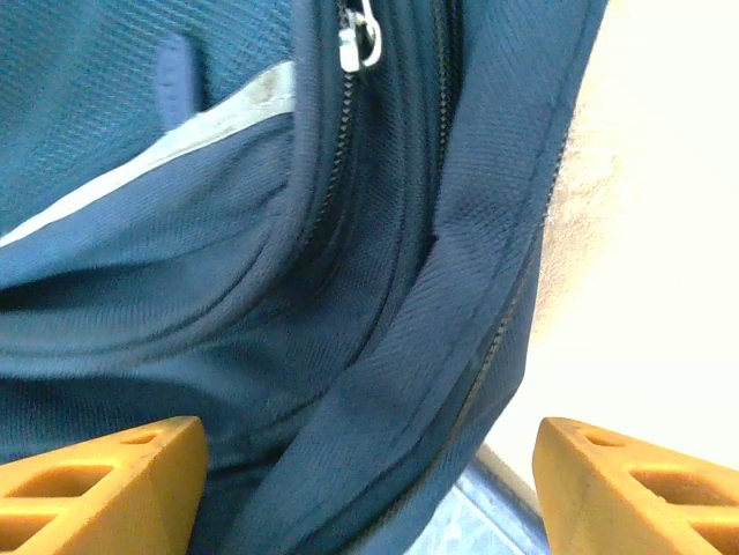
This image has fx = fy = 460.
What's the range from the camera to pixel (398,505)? around 9.2 centimeters
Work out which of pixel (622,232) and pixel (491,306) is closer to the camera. pixel (491,306)
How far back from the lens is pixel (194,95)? around 10.4 centimeters
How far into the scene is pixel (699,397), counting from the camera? around 11.3 centimeters
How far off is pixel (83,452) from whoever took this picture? around 7.5 centimeters
